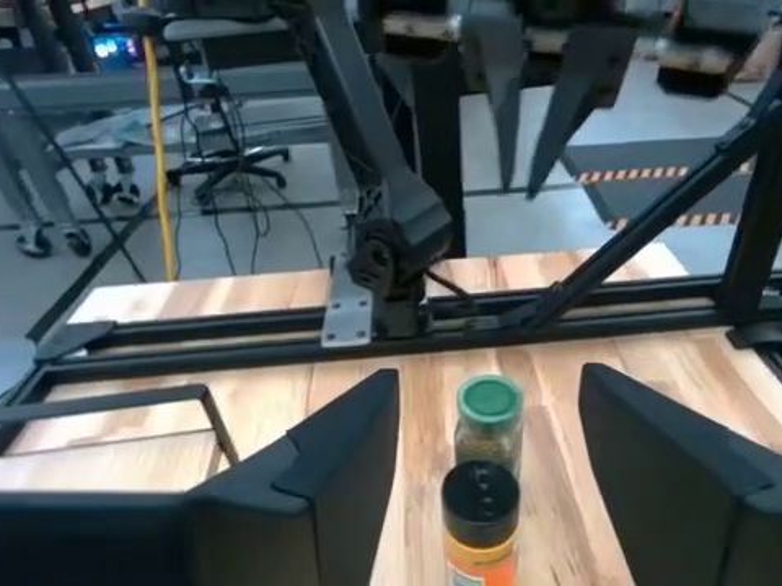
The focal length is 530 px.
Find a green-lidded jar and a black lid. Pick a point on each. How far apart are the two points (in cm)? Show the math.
Green-lidded jar: at (489, 425), depth ≈ 34.5 cm
Black lid: at (479, 487), depth ≈ 29.6 cm
Difference in the image plane ≈ 2.5 cm
Depth difference = 34.5 - 29.6 = 4.9 cm
Straight-line distance = sqrt(difference in the image plane^2 + depth difference^2) = sqrt(2.5^2 + 4.9^2) = 5.5 cm
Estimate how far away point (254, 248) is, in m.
2.236
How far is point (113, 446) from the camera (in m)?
0.285
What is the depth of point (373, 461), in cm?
8.2
